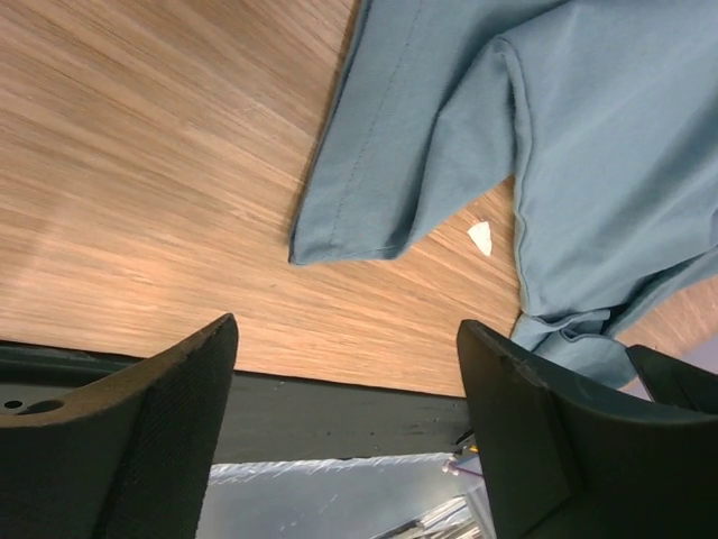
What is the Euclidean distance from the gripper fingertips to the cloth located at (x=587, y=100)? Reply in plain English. Something like 0.147 m.
